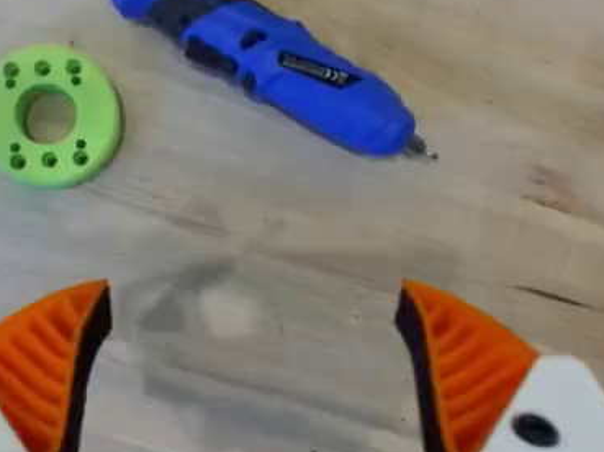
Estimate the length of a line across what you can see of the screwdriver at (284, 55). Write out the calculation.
Actual span ≈ 5.4 cm
Edges: (260, 101), (302, 25)
Apparent span = sqrt((302 - 260)^2 + (101 - 25)^2) = 87 px
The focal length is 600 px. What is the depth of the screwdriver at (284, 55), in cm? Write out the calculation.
Depth = focal length * actual span / apparent span = 600 * 5.4 / 87 = 37.2 cm
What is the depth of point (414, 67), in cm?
43.5
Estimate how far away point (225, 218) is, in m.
0.42
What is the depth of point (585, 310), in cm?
44.8
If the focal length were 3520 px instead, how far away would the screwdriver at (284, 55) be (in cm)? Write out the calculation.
Depth = focal length * actual span / apparent span = 3520 * 5.4 / 87 = 218.5 cm
